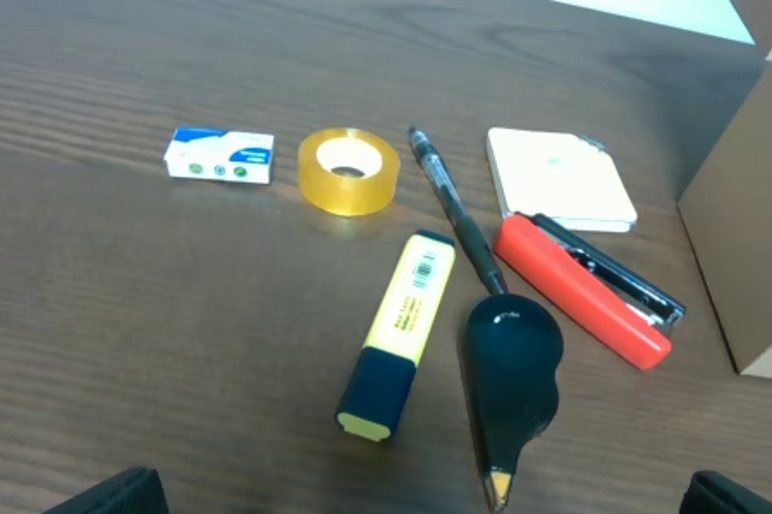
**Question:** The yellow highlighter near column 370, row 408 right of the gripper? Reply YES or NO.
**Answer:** NO

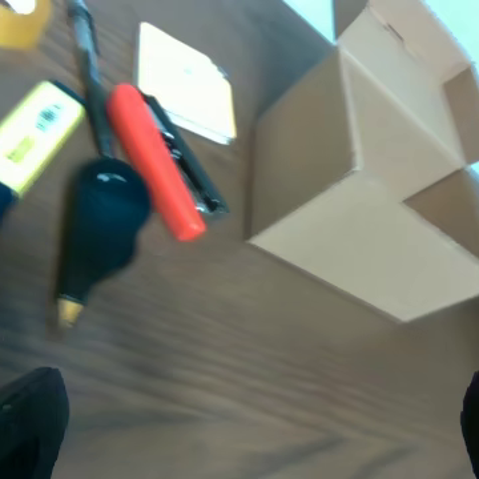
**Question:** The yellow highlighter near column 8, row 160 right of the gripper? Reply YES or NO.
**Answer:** NO

